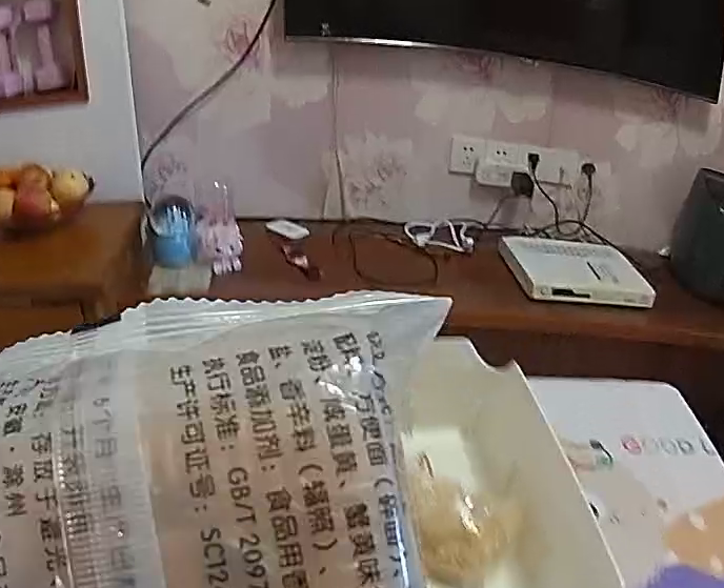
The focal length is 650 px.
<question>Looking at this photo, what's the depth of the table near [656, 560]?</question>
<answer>The table near [656, 560] sits about 434 millimeters away.</answer>
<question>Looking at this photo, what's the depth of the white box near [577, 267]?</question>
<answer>The white box near [577, 267] sits about 1438 millimeters away.</answer>
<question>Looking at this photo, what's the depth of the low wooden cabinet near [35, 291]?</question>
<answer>The low wooden cabinet near [35, 291] sits about 1049 millimeters away.</answer>
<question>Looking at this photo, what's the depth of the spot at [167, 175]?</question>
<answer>The spot at [167, 175] sits about 1510 millimeters away.</answer>
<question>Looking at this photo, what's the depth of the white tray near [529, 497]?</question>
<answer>The white tray near [529, 497] sits about 427 millimeters away.</answer>
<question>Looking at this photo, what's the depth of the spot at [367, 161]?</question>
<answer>The spot at [367, 161] sits about 1542 millimeters away.</answer>
